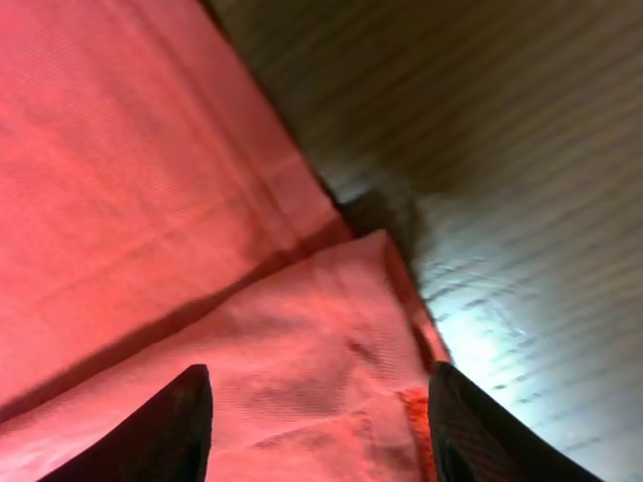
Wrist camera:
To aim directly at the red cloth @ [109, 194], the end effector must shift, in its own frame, up.
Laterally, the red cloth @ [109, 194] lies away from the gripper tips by 5.8 cm to the left.
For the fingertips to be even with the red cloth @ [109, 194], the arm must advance 4.3 cm.
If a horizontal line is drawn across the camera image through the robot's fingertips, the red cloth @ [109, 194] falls above it.
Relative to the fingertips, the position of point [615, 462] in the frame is lower.
